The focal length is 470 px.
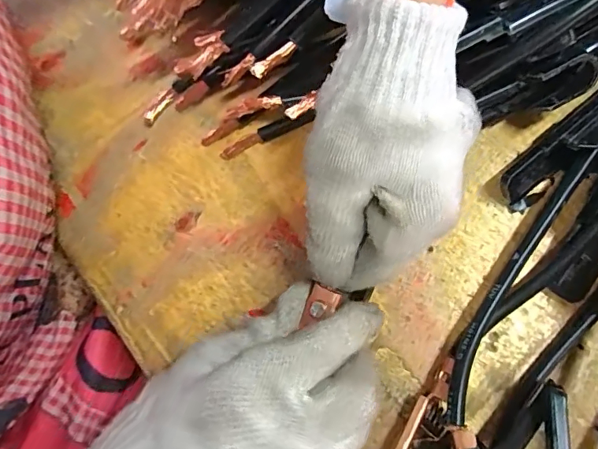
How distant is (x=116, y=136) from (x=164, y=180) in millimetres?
45

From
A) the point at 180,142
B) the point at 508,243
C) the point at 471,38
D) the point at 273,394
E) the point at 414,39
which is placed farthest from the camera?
the point at 180,142

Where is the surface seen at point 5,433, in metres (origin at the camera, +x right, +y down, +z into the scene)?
(-0.199, 0.144, 0.368)

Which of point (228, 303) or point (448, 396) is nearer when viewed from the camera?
point (448, 396)

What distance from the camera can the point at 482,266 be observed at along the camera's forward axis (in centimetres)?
26.8

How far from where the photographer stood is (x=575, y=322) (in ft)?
0.813

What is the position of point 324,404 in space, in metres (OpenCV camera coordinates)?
(0.011, 0.073, 0.195)

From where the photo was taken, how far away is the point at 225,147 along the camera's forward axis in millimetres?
309

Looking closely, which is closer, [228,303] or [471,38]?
[471,38]

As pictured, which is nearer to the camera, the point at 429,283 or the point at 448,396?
the point at 448,396

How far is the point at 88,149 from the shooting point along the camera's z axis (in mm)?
325

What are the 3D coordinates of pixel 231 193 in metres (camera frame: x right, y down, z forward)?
(-0.040, -0.019, 0.302)

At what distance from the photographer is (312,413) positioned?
193 millimetres

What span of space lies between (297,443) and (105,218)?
0.623 feet

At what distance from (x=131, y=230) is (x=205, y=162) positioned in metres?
0.060

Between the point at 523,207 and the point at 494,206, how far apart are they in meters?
0.017

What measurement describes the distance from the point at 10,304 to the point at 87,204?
0.235ft

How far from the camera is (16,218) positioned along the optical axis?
0.236m

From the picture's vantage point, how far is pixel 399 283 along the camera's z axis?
0.899 ft

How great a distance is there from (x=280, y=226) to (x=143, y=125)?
11.4cm

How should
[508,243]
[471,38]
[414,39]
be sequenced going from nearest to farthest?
[414,39]
[471,38]
[508,243]

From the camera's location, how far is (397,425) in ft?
0.843

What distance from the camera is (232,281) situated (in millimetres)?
290
